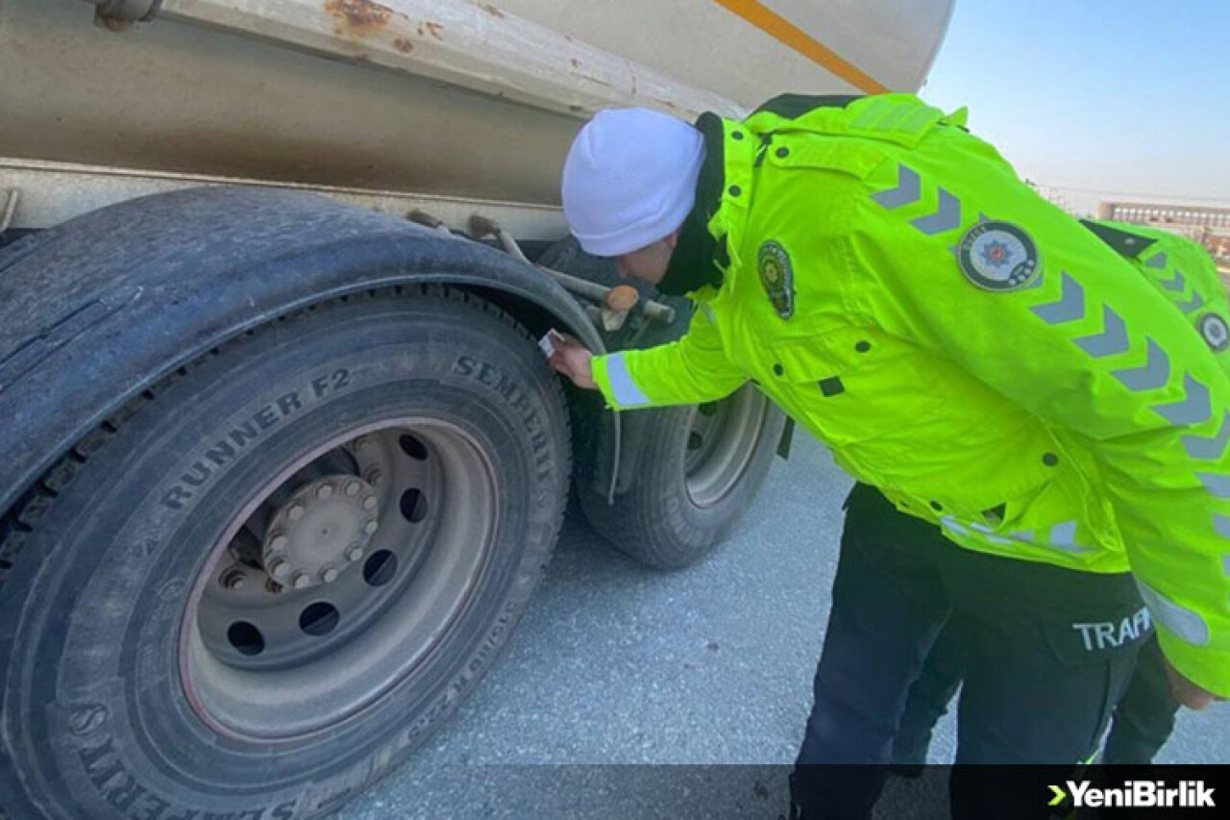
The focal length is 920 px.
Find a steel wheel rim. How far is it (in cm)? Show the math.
Position in the image: (368, 626)
Endpoints: (213, 727), (488, 459)
Size in pixels = sqrt((488 - 213)^2 + (727 - 459)^2) = 384 px
True size ≈ 64.3 cm
Distance = focal length * true size / size in pixels = 920 * 64.3 / 384 = 154.1 cm
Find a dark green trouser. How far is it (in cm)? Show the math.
Position in the image: (1004, 643)
Endpoints: (815, 684), (1142, 623)
Size in pixels = sqrt((1142 - 815)^2 + (684 - 623)^2) = 333 px
True size ≈ 48.9 cm
Distance = focal length * true size / size in pixels = 920 * 48.9 / 333 = 135.1 cm
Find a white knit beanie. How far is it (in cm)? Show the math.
Position in the image: (630, 179)
Endpoints: (580, 245), (676, 119)
Size in pixels = sqrt((676 - 580)^2 + (245 - 119)^2) = 158 px
True size ≈ 19.7 cm
Distance = focal length * true size / size in pixels = 920 * 19.7 / 158 = 114.7 cm
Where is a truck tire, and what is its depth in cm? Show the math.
Position in the image: (690, 481)
Endpoints: (619, 547), (772, 404)
Size in pixels = sqrt((772 - 619)^2 + (547 - 404)^2) = 209 px
True size ≈ 49.1 cm
Distance = focal length * true size / size in pixels = 920 * 49.1 / 209 = 216.1 cm
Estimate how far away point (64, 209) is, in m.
1.298
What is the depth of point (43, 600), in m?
1.090
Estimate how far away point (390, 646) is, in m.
1.558
